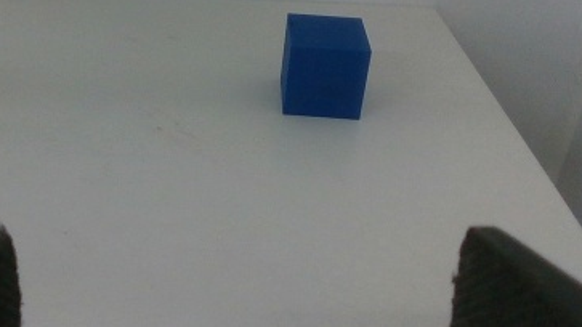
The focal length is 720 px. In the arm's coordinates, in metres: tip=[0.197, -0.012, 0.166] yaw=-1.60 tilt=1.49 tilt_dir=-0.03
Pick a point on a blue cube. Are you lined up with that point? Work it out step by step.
Blue cube: at (324, 69)
Going straight down, the gripper lands: below the picture
Offset right in the picture ≈ 0.074 m
Offset up in the picture ≈ 0.321 m
Picture right, in the arm's axes = (cos(yaw), sin(yaw)) = (cos(-1.60), sin(-1.60)) = (-0.029, -1.000)
Picture up, in the arm's axes = (-sin(yaw), cos(yaw)) = (1.000, -0.029)
Move = offset right · picture right + offset up · picture up = 0.074 · (-0.029, -1.000) + 0.321 · (1.000, -0.029) = (0.319, -0.083) m
New position = tip + move = (0.197, -0.012) + (0.319, -0.083) = (0.516, -0.095) m
Distance to move = √(0.319² + (-0.083)²) = 0.330 m
Lined up (within 0.02 m)? 0.330 ≥ 0.02, so no
